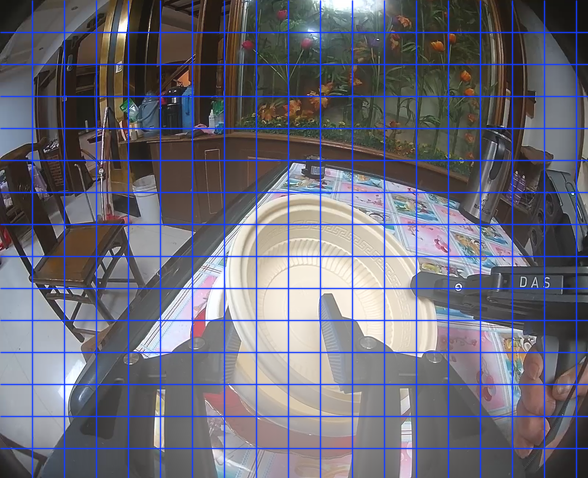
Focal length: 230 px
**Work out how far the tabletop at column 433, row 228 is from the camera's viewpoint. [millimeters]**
441

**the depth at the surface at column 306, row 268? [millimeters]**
168

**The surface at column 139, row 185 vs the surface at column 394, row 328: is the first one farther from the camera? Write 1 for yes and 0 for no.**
1

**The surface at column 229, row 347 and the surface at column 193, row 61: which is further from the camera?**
surface at column 193, row 61

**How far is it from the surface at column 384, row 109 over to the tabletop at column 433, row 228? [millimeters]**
1078

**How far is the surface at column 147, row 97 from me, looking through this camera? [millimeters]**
1248

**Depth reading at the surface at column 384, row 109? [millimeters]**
1126

